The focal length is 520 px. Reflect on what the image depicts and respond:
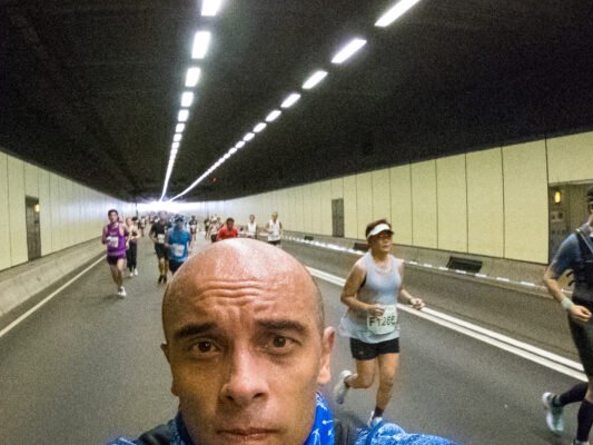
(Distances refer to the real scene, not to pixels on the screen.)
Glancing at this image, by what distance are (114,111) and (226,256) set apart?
60.7 feet

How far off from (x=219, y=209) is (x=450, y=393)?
62822 millimetres

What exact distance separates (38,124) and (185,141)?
1286cm

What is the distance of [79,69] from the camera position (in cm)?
1230

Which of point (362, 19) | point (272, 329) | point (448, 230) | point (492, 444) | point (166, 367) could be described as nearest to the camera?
point (272, 329)

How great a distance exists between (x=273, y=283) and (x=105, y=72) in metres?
13.0

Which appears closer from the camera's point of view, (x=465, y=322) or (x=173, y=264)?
(x=465, y=322)

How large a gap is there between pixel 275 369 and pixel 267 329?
5.0 inches

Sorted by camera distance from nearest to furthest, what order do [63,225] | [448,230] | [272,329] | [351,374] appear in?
[272,329] < [351,374] < [448,230] < [63,225]

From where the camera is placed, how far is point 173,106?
1893 centimetres

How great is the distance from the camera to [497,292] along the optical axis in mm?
15434

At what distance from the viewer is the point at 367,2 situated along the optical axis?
31.6ft

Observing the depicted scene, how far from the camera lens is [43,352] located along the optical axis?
8.86m

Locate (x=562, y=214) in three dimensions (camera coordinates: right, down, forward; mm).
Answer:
(6583, -97, 14757)

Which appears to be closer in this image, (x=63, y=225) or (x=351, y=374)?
(x=351, y=374)

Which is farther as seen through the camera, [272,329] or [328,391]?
[328,391]

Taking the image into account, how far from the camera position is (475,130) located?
1801cm

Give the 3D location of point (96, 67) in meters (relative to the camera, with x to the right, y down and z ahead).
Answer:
(-4.90, -3.74, 12.42)

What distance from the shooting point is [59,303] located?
48.2 ft

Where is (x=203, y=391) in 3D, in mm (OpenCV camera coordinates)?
(-291, 523, 1540)

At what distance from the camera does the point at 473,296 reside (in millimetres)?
15052

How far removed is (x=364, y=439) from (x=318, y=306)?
1.56 feet

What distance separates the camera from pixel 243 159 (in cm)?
3897
